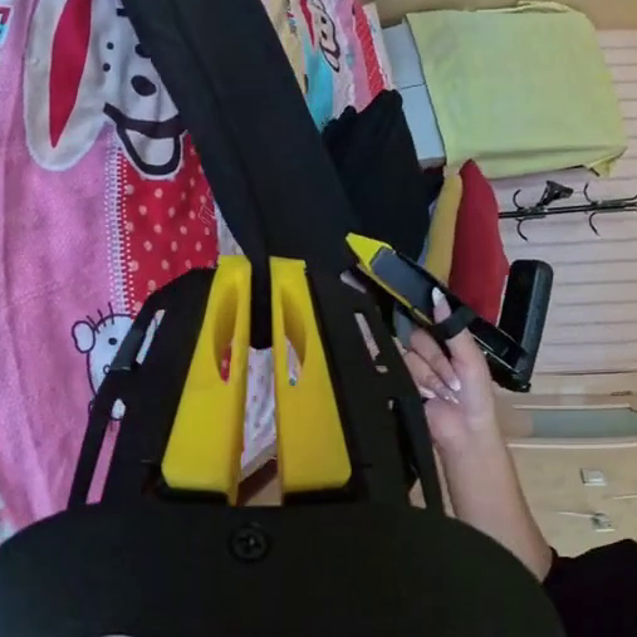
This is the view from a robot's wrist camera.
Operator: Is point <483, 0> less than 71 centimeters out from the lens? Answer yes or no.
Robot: No.
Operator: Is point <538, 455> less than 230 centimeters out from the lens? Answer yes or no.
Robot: Yes.
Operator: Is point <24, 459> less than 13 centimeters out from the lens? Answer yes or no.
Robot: No.
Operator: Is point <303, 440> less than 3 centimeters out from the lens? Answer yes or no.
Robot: No.
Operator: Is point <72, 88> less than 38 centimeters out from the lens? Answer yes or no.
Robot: Yes.
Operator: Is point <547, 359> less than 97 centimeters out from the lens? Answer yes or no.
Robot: No.
